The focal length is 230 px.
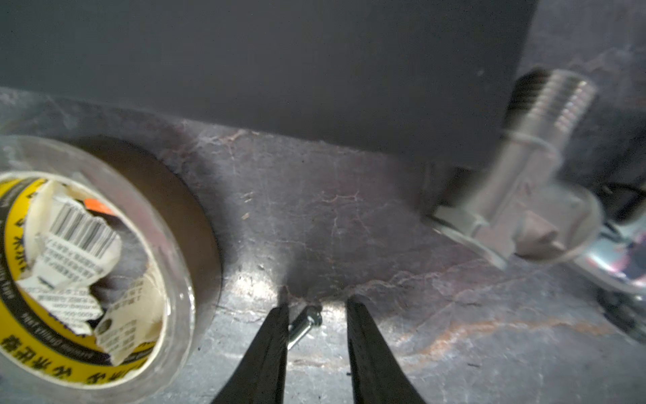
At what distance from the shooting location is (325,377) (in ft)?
0.350

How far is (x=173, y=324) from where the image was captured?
8.1cm

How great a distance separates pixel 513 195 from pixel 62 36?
128 mm

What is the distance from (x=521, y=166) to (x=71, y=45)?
0.411 feet

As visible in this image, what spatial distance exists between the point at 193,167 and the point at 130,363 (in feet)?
0.264

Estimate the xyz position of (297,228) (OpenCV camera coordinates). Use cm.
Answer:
(-0.8, 1.2, 9.2)

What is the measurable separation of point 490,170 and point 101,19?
0.367ft

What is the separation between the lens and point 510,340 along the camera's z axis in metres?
0.098

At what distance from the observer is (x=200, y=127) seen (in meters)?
0.086

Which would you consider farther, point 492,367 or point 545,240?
point 492,367

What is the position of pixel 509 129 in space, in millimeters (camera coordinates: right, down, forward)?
(54, -17, 64)

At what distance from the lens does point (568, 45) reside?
0.243 feet

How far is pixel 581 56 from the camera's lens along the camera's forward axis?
75 mm

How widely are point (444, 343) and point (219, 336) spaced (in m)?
0.102

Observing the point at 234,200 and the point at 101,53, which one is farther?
the point at 234,200

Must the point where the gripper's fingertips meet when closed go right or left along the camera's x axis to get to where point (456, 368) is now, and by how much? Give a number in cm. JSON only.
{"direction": "right", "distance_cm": 6.2}

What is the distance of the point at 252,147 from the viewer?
8.7 centimetres

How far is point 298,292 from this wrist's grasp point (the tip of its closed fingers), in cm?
1.5

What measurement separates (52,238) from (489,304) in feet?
0.576

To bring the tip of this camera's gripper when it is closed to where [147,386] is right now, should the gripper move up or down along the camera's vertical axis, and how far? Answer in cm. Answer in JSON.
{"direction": "down", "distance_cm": 1.8}

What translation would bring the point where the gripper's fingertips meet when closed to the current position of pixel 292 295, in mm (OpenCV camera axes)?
(-12, -10, 3)

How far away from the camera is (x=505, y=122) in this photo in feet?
0.213

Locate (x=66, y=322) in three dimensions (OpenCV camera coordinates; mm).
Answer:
(-105, 50, 94)

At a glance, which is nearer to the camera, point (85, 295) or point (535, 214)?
point (535, 214)

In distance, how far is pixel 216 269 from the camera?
93mm
